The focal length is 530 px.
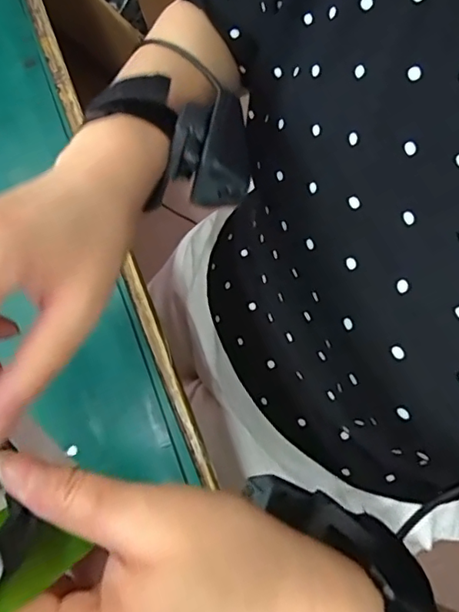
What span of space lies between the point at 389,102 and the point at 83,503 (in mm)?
203

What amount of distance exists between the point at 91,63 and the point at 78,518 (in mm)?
1025

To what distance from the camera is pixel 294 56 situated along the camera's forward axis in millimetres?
287

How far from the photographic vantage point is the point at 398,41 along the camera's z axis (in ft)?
0.72

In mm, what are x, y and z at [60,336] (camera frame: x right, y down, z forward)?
(-67, 11, 209)

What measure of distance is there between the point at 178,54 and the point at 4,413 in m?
0.23

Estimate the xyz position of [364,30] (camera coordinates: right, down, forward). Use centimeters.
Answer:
(6.3, -12.7, 23.2)

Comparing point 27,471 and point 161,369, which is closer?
point 27,471

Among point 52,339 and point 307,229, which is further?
point 307,229

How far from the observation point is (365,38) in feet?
0.77

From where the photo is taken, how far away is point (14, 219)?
188 mm

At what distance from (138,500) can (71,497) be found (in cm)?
2.4

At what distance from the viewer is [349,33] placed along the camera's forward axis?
0.24m

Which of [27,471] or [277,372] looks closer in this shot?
[27,471]

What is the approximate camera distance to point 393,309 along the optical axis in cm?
25.7

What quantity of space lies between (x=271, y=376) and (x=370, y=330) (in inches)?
6.70

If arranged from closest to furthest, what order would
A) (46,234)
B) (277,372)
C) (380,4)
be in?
(46,234)
(380,4)
(277,372)

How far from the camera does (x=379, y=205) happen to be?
25.0 centimetres

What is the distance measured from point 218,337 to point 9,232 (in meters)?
0.30

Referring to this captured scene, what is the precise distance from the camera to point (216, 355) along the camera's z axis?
1.600 feet

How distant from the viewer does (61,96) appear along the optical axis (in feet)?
1.28

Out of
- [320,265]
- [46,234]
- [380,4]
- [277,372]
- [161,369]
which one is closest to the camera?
[46,234]

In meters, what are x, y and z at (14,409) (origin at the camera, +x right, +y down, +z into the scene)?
(-0.081, 0.037, 0.204)
